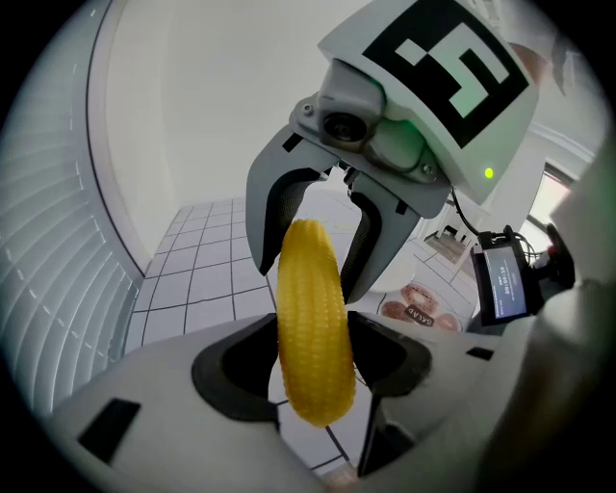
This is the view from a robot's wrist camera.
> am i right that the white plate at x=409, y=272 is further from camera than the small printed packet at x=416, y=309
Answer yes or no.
yes
